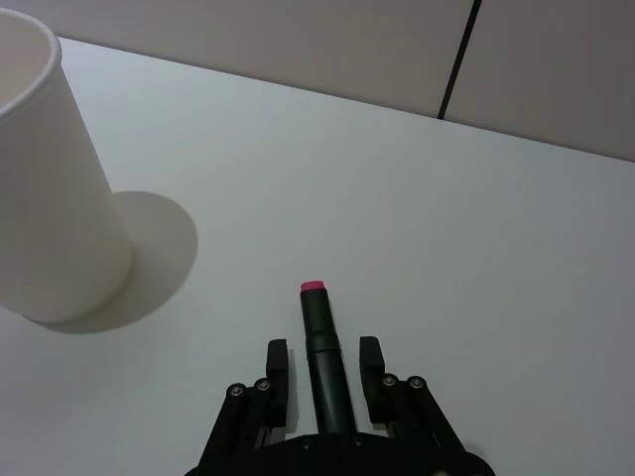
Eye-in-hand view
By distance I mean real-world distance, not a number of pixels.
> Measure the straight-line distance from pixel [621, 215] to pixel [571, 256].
4.7 centimetres
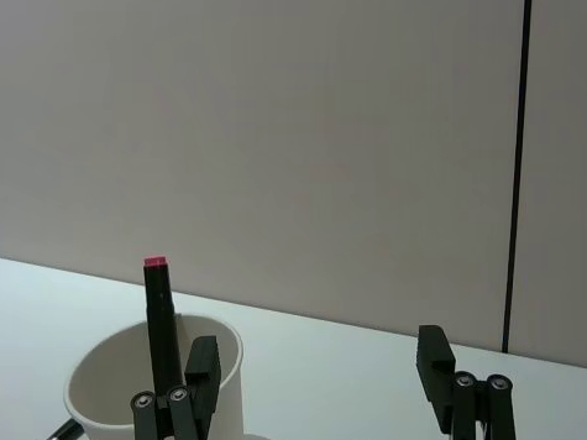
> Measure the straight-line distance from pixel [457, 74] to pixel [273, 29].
14.2 centimetres
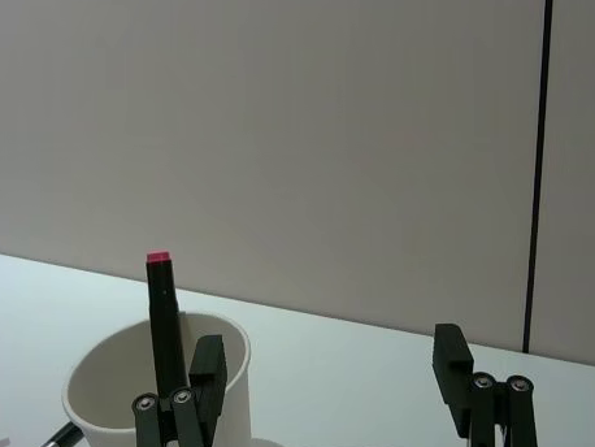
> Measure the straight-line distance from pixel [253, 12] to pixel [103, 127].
21.1 centimetres
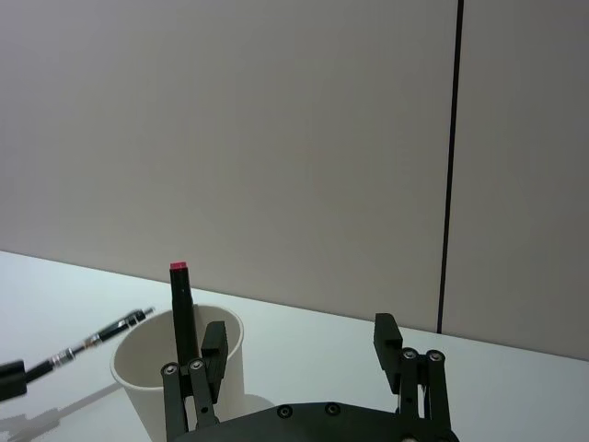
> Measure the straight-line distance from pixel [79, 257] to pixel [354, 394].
54.1 centimetres
